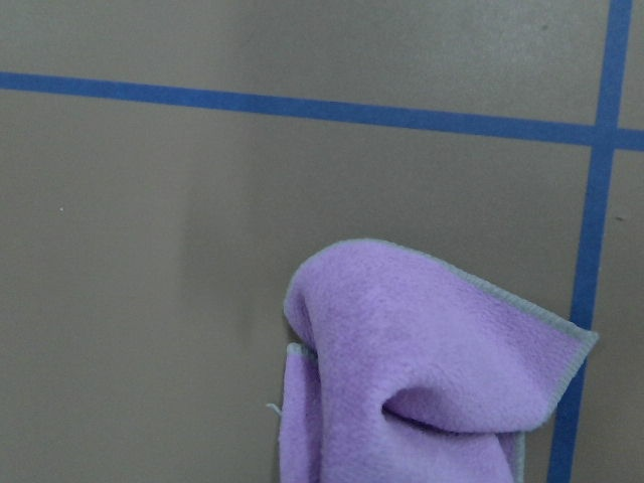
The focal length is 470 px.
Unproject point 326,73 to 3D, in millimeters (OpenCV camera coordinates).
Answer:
(2, -86, 241)

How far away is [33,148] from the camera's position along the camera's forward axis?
264 mm

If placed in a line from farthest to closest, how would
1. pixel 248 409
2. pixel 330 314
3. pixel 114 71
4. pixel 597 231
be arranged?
pixel 114 71
pixel 248 409
pixel 597 231
pixel 330 314

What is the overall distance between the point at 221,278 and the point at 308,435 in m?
0.09

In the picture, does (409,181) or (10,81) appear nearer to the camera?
(409,181)

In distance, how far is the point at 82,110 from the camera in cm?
26.1

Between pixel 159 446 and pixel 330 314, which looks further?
pixel 159 446

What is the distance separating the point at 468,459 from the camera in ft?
0.59

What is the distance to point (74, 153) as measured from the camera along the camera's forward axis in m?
0.26

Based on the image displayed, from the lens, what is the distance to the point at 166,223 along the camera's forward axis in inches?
9.84

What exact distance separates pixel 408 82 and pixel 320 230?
8.7cm

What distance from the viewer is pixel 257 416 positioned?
0.779 feet

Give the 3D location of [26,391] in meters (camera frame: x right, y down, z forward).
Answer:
(-0.165, 0.085, 0.258)

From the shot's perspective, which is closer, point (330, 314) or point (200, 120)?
point (330, 314)

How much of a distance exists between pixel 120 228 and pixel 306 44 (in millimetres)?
140

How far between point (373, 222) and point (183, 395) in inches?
5.28

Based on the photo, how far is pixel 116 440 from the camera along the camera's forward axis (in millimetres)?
248

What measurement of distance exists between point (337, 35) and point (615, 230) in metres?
0.17

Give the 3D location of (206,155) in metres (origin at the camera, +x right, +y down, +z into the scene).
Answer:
(-0.062, -0.045, 0.249)

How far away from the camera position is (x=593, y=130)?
0.722ft

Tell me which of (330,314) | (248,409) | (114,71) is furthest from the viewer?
(114,71)

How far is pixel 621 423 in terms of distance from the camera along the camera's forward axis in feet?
0.69
